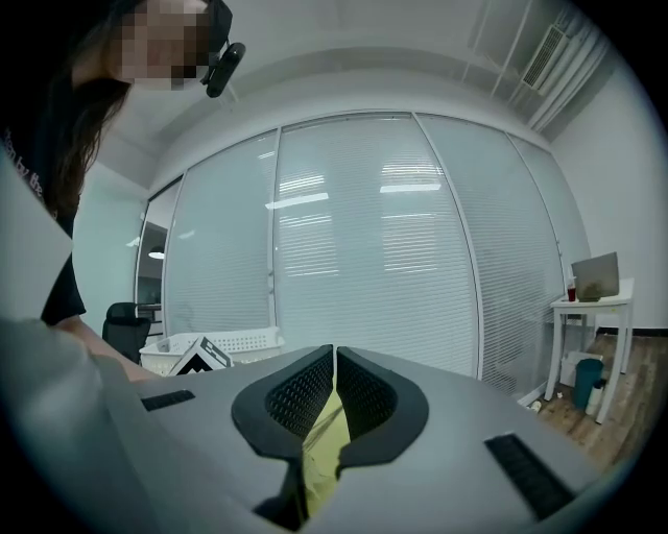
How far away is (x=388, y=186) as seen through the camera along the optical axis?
2.724 feet

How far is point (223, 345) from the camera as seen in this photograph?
44.3cm

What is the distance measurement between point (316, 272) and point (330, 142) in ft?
2.978

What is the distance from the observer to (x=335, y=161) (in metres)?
0.899

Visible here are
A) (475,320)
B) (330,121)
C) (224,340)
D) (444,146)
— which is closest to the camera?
(224,340)

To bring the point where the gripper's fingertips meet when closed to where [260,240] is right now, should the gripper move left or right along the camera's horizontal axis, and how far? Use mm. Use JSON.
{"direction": "left", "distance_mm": 427}

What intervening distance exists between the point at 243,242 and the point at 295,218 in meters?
0.353

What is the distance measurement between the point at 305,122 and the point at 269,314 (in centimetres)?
141.7

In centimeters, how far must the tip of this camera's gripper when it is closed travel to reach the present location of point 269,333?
53.7

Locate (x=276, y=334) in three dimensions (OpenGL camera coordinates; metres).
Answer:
(-0.224, -0.259, -0.553)

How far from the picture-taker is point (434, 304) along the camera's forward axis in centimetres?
70.6

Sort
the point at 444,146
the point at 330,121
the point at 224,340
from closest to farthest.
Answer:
the point at 224,340 → the point at 444,146 → the point at 330,121

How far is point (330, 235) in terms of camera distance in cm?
82.7

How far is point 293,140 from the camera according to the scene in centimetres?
97.4

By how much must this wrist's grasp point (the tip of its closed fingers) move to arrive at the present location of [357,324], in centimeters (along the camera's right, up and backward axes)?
(11.6, -23.5, -63.8)

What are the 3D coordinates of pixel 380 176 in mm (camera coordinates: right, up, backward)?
(269, 532, -846)

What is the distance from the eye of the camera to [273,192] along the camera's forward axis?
0.900 m

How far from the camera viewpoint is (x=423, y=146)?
0.849 m

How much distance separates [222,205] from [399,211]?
1.152 metres

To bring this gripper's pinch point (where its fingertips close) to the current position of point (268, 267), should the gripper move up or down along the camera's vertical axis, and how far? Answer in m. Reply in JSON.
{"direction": "up", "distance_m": 0.046}

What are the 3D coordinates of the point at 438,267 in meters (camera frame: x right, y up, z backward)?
(0.534, -0.007, -0.729)

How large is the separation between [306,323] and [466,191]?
48.41 inches

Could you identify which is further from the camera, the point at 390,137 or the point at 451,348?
the point at 390,137

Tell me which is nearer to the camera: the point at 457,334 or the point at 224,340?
the point at 224,340

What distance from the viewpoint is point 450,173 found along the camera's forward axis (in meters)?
0.792

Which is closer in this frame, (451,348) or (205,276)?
(451,348)

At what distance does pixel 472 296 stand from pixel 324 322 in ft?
2.624
